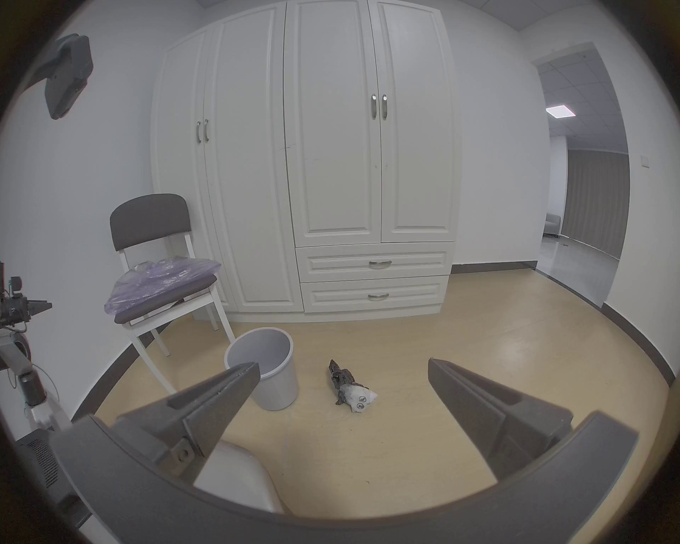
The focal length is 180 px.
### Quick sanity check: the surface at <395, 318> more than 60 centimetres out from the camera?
yep

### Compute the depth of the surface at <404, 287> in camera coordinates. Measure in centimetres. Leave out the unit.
92.6

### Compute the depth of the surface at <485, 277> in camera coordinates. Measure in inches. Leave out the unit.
55.3

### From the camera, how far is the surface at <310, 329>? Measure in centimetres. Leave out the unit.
96.8

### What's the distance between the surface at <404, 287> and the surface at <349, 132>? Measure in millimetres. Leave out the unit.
766

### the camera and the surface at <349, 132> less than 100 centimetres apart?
yep

